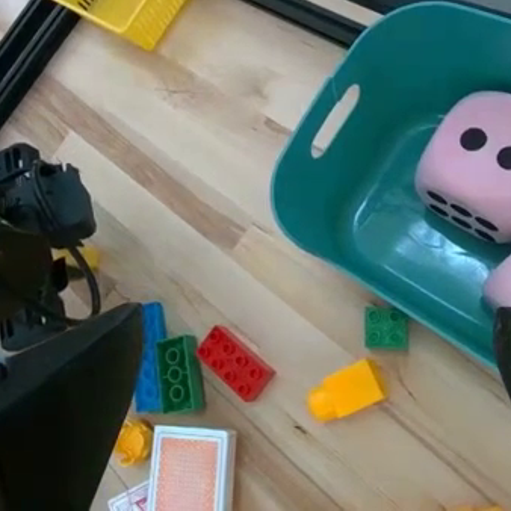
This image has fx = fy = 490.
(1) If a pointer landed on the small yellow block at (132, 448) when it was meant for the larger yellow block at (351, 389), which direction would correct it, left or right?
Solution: right
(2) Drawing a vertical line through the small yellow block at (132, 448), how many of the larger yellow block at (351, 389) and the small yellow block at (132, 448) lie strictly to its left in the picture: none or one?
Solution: none
